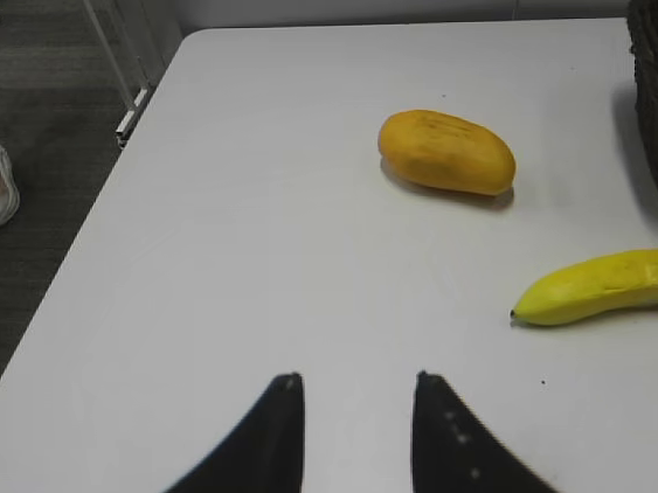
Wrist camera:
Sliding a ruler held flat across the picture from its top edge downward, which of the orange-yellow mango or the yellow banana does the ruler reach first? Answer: the orange-yellow mango
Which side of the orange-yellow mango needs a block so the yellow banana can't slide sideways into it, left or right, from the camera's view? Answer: right
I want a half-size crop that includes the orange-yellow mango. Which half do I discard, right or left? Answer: left
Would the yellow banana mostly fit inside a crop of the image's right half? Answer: yes
